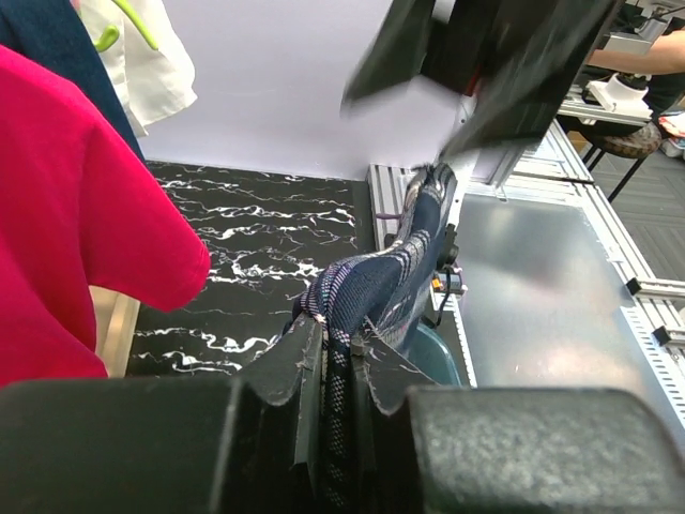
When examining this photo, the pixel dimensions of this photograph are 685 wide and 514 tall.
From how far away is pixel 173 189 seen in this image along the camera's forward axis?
790mm

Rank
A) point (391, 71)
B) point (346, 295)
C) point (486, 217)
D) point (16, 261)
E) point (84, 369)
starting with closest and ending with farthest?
point (346, 295), point (391, 71), point (16, 261), point (84, 369), point (486, 217)

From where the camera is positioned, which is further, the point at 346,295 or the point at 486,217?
the point at 486,217

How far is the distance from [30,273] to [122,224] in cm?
8.0

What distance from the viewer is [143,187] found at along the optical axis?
32.4cm

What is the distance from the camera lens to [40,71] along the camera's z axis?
244 millimetres

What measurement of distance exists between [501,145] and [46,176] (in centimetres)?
29.2

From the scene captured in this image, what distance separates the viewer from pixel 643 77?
123.4cm

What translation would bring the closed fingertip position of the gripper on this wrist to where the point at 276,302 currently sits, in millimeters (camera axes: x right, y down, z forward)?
(-106, 47, 520)

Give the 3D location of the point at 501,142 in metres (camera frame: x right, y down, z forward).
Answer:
(0.093, -0.070, 0.245)

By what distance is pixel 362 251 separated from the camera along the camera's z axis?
0.770m

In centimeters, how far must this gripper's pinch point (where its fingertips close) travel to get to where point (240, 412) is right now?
10.8

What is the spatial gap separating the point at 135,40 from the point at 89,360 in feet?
1.105

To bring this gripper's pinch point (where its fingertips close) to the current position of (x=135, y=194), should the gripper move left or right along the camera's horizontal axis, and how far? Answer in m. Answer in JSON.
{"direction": "left", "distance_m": 0.160}

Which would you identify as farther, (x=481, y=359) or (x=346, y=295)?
(x=481, y=359)

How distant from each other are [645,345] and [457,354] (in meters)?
0.371

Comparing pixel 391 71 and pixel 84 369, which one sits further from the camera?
pixel 84 369

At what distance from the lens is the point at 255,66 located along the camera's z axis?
29.61 inches

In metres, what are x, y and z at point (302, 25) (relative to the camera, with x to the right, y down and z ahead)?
(-0.070, -0.398, 0.700)

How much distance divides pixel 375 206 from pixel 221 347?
417 mm

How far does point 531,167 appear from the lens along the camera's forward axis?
104.5cm

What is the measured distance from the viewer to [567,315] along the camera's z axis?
2.486 feet

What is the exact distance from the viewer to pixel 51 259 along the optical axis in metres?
0.327

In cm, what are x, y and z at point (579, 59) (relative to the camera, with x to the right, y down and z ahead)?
(12.4, -10.6, 21.7)

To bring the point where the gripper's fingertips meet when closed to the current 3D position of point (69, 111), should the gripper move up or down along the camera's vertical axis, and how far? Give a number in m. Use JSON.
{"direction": "up", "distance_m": 0.112}

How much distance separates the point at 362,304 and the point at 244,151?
32.13 inches

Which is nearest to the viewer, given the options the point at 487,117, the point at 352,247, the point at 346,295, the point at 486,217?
the point at 346,295
